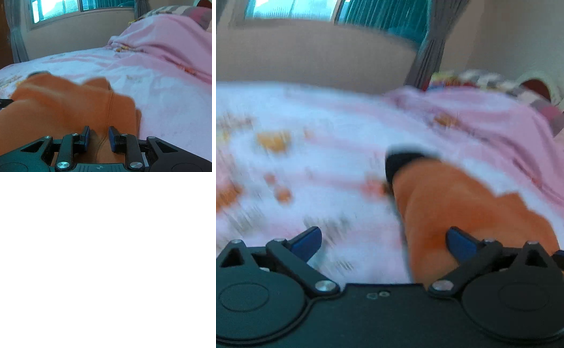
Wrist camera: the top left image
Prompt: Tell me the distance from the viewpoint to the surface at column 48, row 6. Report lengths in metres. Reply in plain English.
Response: From the lens, the surface at column 48, row 6 is about 1.446 metres away.

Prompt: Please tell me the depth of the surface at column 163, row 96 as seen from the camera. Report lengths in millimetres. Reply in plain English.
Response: Seen from the camera, the surface at column 163, row 96 lies at a depth of 232 millimetres.

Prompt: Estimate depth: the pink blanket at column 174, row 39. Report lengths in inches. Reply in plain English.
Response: The z-distance from the camera to the pink blanket at column 174, row 39 is 13.7 inches.

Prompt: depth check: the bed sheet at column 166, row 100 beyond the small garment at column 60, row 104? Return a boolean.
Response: True

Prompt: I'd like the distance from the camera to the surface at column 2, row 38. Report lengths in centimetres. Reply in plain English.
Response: The depth of the surface at column 2, row 38 is 148.3 centimetres.

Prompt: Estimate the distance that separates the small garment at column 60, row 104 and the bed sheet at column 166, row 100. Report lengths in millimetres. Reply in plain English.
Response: The estimated distance from the bed sheet at column 166, row 100 to the small garment at column 60, row 104 is 190 millimetres.

